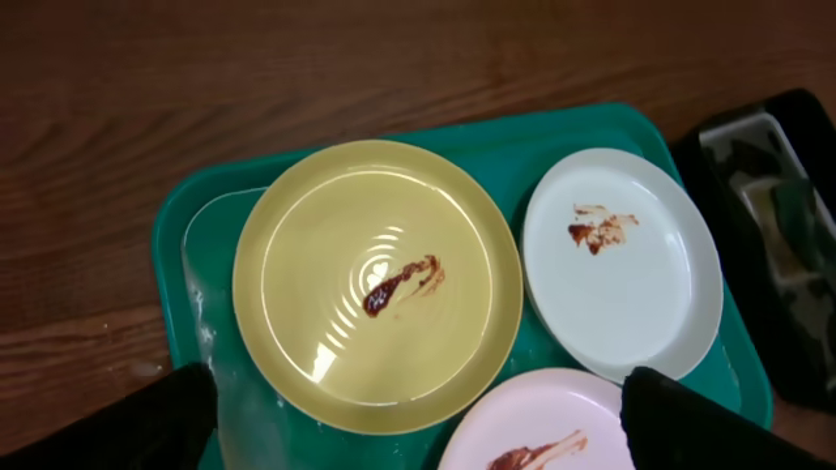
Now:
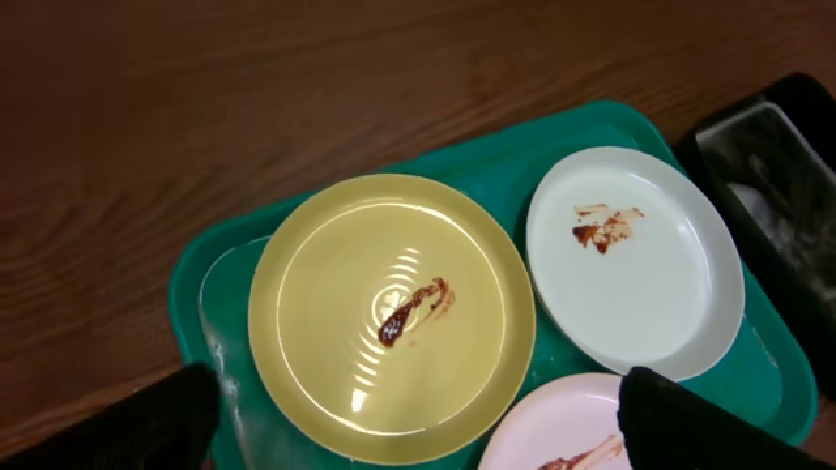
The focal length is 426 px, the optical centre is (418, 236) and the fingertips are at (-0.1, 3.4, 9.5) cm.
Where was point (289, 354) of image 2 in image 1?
[271, 312]
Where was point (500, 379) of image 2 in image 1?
[479, 363]
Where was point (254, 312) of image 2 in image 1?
[239, 265]
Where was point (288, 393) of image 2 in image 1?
[265, 350]
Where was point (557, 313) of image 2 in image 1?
[543, 307]
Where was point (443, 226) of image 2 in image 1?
[443, 204]
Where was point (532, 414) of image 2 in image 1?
[505, 401]
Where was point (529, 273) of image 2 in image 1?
[522, 264]
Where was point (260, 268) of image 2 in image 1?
[251, 220]
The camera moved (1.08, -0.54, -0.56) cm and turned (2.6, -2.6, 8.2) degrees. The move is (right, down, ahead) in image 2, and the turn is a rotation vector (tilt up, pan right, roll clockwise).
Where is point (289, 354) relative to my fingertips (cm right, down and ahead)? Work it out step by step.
Match in image 1: (271, 312)
Lens distortion: small
Without the rotation = (271, 312) rotated by (-2.6, 2.6, -8.2) degrees = (304, 350)
Disparity in x = 304 − 289 = 15 px
Pixels from centre = 304 − 418 = -114 px
Depth = (focal length × move right − pixels from centre × move ahead) ÷ disparity = (426 × 1.08 − (-114) × (-0.56)) ÷ 15 = (460.08 − 63.84) ÷ 15 = 396.24 ÷ 15 = 26.4 cm
Right of the camera = (x − centre x) × depth ÷ focal length = (289 − 418) × 26.4 ÷ 426 = -8.0 cm
Down from the camera = (y − centre y) × depth ÷ focal length = (354 − 236) × 26.4 ÷ 426 = 7.3 cm
Offset = (right, down, depth) − fingertips = (-8.0, 7.3, 26.4) − (-0.1, 3.4, 9.5) = (-7.9, 3.9, 16.9) cm
Between the fingers? no
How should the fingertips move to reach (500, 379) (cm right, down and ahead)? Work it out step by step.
Match in image 1: (479, 363)
Lens distortion: small
Without the rotation = (479, 363) rotated by (-2.6, 2.6, -8.2) degrees = (519, 374)
Disparity in x = 519 − 500 = 19 px
Pixels from centre = 519 − 418 = 101 px
Depth = (focal length × move right − pixels from centre × move ahead) ÷ disparity = (426 × 1.08 − 101 × (-0.56)) ÷ 19 = (460.08 − (-56.56)) ÷ 19 = 516.64 ÷ 19 = 27.2 cm
Right of the camera = (x − centre x) × depth ÷ focal length = (500 − 418) × 27.2 ÷ 426 = 5.2 cm
Down from the camera = (y − centre y) × depth ÷ focal length = (379 − 236) × 27.2 ÷ 426 = 9.1 cm
Offset = (right, down, depth) − fingertips = (5.2, 9.1, 27.2) − (-0.1, 3.4, 9.5) = (5.3, 5.7, 17.7) cm
Between the fingers? no
